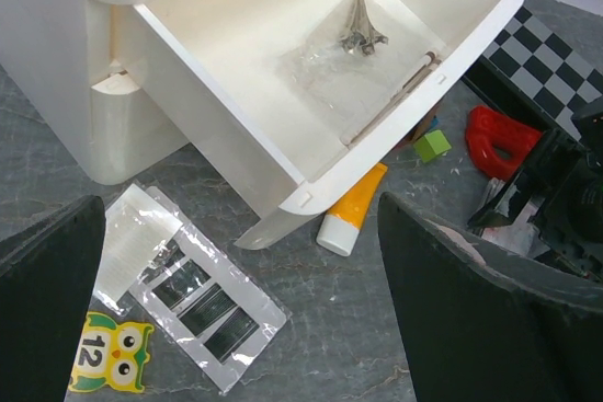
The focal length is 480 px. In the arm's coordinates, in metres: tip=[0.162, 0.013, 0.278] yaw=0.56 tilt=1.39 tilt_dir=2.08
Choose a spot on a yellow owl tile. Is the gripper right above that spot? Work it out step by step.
Yellow owl tile: pixel (114, 367)
Going straight down, the gripper lands at: (158, 328)
Offset right in the image ~ -0.030 m
Offset up in the image ~ -0.029 m
Image right, in the arm's axes = (cos(yaw), sin(yaw)) = (cos(0.56), sin(0.56)) = (0.847, 0.531)
Image up, in the arm's axes = (-sin(yaw), cos(yaw)) = (-0.531, 0.847)
Move = offset right * image right + offset up * image up = -0.030 * (0.847, 0.531) + (-0.029) * (-0.531, 0.847) = (-0.010, -0.040) m
Goal = tip + move = (0.162, 0.013) + (-0.010, -0.040) = (0.152, -0.027) m
Distance to move = sqrt((-0.010)**2 + (-0.040)**2) = 0.041 m
Lined up (within 0.02 m)? 0.041 >= 0.02, so no
